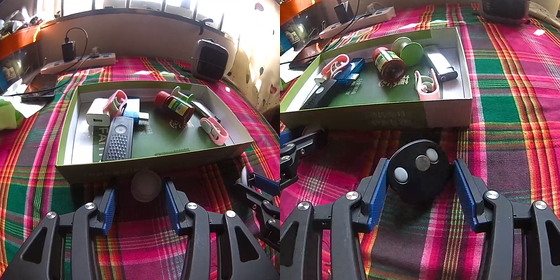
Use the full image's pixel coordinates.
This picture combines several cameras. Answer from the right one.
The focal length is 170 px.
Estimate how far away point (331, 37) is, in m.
0.44
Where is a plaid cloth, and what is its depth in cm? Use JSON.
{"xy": [545, 128], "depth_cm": 12.9}
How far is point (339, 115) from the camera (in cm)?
15.0
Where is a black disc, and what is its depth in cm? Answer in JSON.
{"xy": [418, 172], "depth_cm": 11.0}
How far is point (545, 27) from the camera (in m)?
0.28
